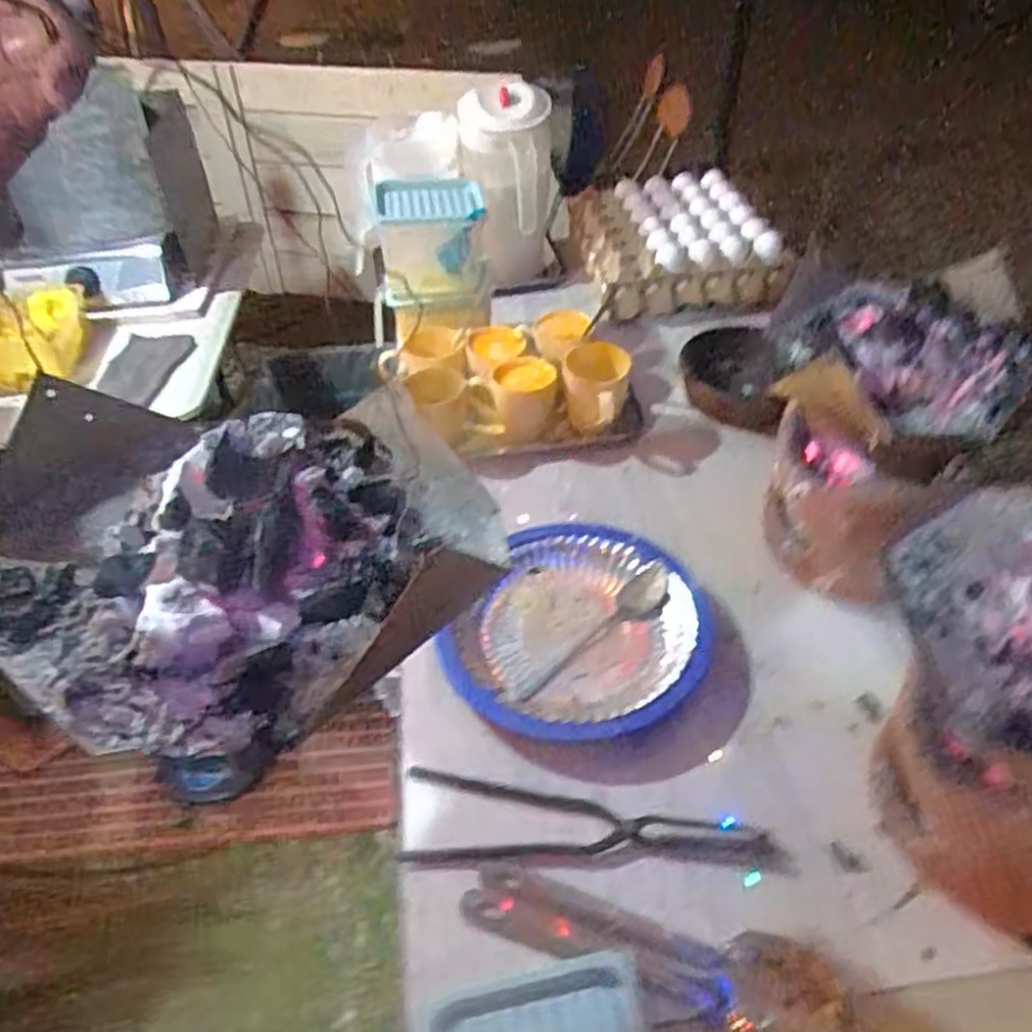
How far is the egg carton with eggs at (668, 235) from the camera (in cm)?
123.9
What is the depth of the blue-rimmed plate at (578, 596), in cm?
73.8
